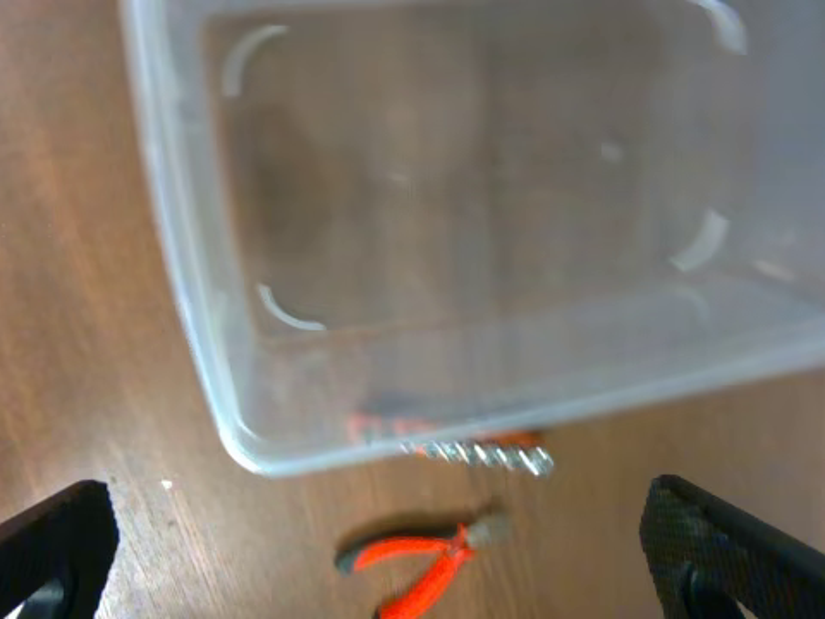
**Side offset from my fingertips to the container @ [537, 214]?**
8.5 centimetres to the right.

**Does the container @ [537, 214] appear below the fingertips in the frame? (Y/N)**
N.

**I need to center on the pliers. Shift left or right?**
Right.

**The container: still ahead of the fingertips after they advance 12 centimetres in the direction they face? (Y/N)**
Y.

